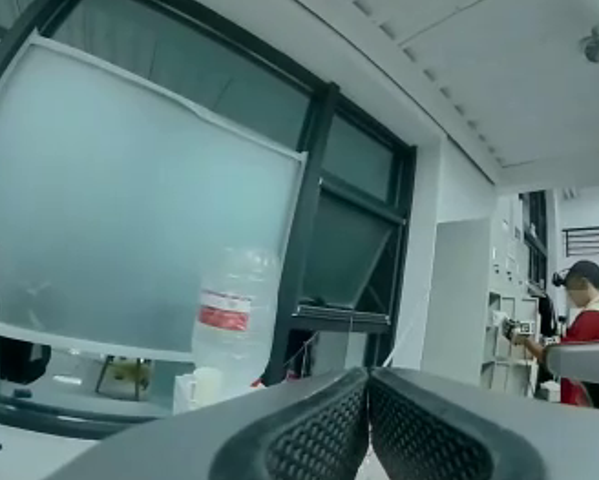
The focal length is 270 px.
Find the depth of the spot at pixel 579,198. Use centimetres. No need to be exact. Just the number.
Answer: 516
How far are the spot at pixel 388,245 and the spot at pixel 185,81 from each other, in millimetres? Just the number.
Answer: 1751
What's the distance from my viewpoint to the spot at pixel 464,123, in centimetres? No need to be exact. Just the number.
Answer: 203
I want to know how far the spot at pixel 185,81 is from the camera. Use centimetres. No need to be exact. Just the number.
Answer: 140
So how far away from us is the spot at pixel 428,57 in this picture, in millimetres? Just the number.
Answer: 1559
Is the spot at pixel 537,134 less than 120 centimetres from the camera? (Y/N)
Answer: N
